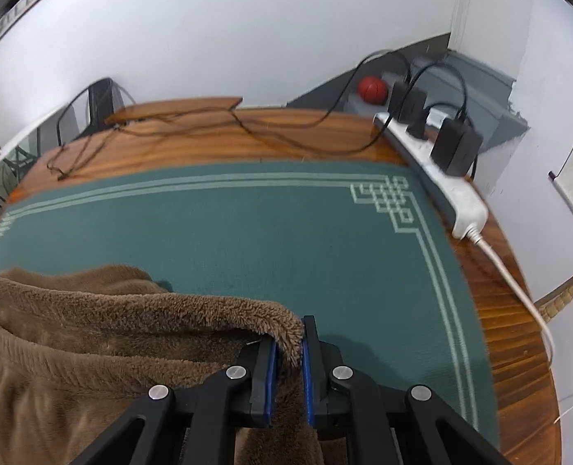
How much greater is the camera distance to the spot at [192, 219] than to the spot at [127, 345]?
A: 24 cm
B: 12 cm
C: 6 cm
B
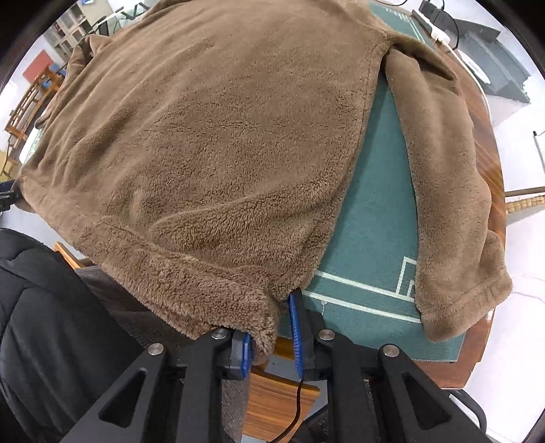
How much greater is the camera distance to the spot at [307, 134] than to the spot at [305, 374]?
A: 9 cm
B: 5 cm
B
